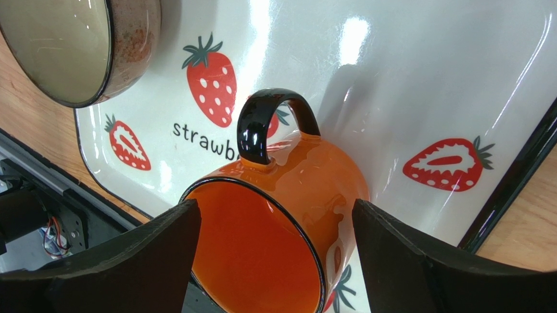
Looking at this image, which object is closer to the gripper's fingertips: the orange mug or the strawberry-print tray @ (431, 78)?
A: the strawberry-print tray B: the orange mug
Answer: B
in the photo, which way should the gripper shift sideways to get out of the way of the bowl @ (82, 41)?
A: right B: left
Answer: A
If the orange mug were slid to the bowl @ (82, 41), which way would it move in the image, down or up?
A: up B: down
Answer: A
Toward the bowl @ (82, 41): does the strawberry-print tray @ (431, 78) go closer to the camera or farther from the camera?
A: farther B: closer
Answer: A
